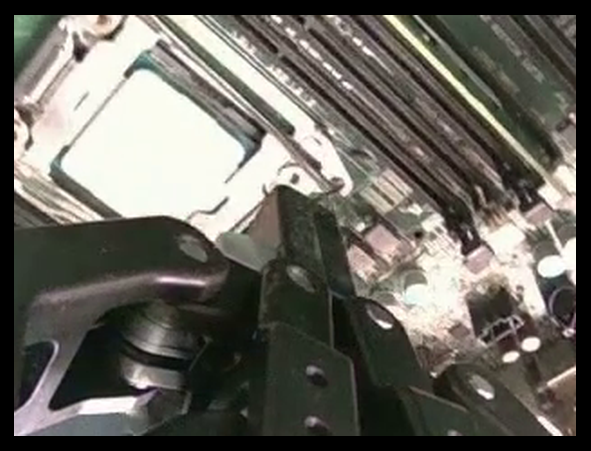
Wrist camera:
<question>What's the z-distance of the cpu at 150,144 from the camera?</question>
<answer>20.7 cm</answer>
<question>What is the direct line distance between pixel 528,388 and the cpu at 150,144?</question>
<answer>15.0 cm</answer>
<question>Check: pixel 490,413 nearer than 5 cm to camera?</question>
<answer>no</answer>
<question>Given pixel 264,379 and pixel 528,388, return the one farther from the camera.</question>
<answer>pixel 528,388</answer>
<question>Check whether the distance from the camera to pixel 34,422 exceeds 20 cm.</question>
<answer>no</answer>
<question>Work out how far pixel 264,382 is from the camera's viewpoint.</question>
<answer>8.6 cm</answer>
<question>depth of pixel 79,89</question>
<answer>19.9 cm</answer>
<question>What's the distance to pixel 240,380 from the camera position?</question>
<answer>9.7 cm</answer>
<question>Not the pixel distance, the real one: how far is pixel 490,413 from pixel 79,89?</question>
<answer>14.3 cm</answer>
